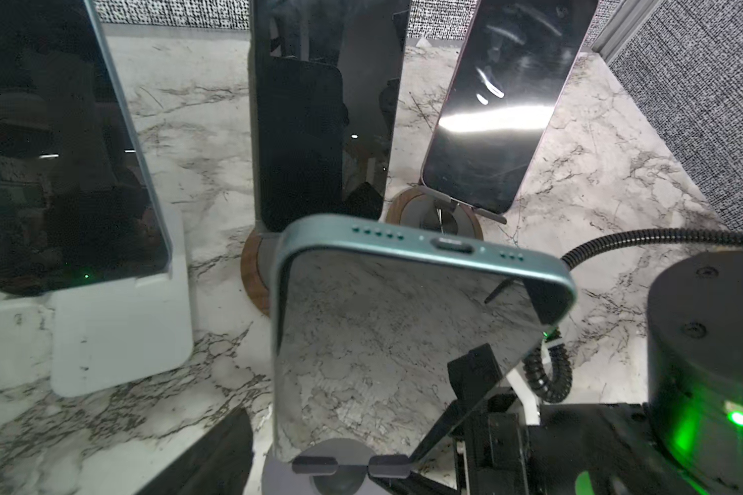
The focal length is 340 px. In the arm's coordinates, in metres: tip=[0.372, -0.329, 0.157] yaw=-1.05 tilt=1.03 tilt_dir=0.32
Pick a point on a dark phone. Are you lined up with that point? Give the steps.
Dark phone: at (34, 176)
Where the gripper would land if lowered straight down: (341, 441)
Error right in the image ~ -0.149 m
Error up in the image ~ 0.089 m
Image right, in the arm's axes = (cos(yaw), sin(yaw)) = (cos(-1.05), sin(-1.05)) = (0.498, -0.867)
Image up, in the arm's axes = (-sin(yaw), cos(yaw)) = (0.867, 0.498)
Move = error right * image right + error up * image up = -0.149 * (0.498, -0.867) + 0.089 * (0.867, 0.498) = (0.003, 0.174) m
Target = tip + move = (0.372, -0.329) + (0.003, 0.174) = (0.375, -0.155) m
Distance to move = sqrt(0.003**2 + 0.174**2) = 0.174 m
Lined up (within 0.02 m)? 0.174 >= 0.02, so no
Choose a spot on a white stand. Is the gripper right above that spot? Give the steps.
White stand: at (121, 323)
Where the gripper would land if lowered straight down: (341, 441)
Error right in the image ~ -0.137 m
Error up in the image ~ 0.058 m
Image right, in the arm's axes = (cos(yaw), sin(yaw)) = (cos(-1.05), sin(-1.05)) = (0.498, -0.867)
Image up, in the arm's axes = (-sin(yaw), cos(yaw)) = (0.867, 0.498)
Move = error right * image right + error up * image up = -0.137 * (0.498, -0.867) + 0.058 * (0.867, 0.498) = (-0.018, 0.148) m
Target = tip + move = (0.372, -0.329) + (-0.018, 0.148) = (0.354, -0.181) m
Distance to move = sqrt((-0.018)**2 + 0.148**2) = 0.149 m
Lined up (within 0.02 m)? 0.149 >= 0.02, so no
